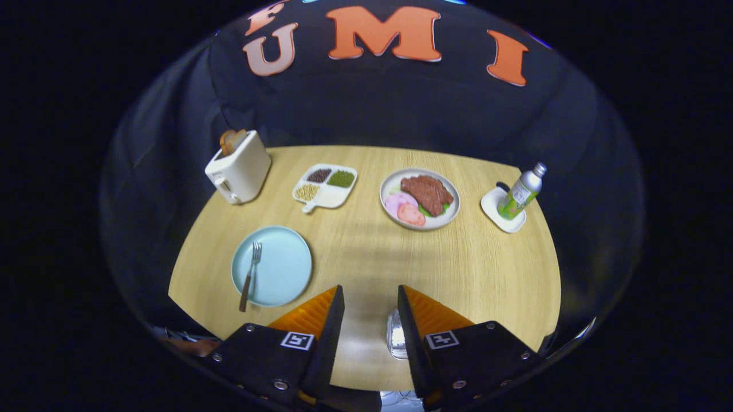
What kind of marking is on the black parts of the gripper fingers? Each one has a square black-and-white marker on it.
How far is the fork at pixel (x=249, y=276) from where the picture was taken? 330 mm
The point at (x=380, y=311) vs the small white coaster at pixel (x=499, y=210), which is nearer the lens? the point at (x=380, y=311)
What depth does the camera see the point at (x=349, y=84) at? 488 mm
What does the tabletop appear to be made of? It appears to be made of light-coloured wood or a wood-look laminate.
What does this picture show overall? A two-fingered gripper reaches over a table set with a toaster, a light blue plate, dishes of food and a bottle, in front of a dark backdrop with large letters.
